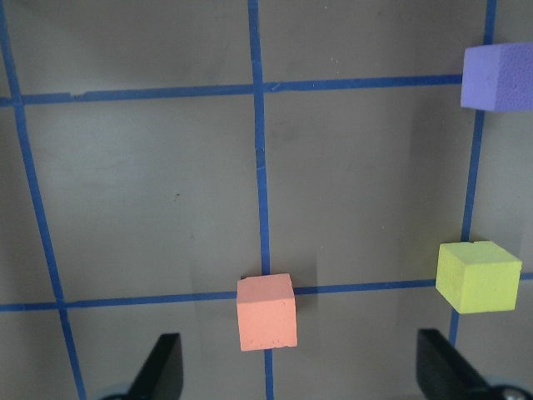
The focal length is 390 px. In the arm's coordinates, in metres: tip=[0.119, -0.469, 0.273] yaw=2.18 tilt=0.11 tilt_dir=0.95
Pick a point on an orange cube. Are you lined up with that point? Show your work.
Orange cube: pixel (265, 297)
Where the gripper would land: (269, 198)
Offset right in the image ≈ -0.008 m
Offset up in the image ≈ -0.097 m
Image right, in the arm's axes = (cos(yaw), sin(yaw)) = (cos(2.18), sin(2.18)) = (-0.572, 0.820)
Image up, in the arm's axes = (-sin(yaw), cos(yaw)) = (-0.820, -0.572)
Move = offset right · image right + offset up · image up = -0.008 · (-0.572, 0.820) + (-0.097) · (-0.820, -0.572) = (0.084, 0.049) m
Target = tip + move = (0.119, -0.469) + (0.084, 0.049) = (0.203, -0.420) m
Distance to move = √(0.084² + 0.049²) = 0.097 m
Lined up (within 0.02 m)? 0.097 ≥ 0.02, so no
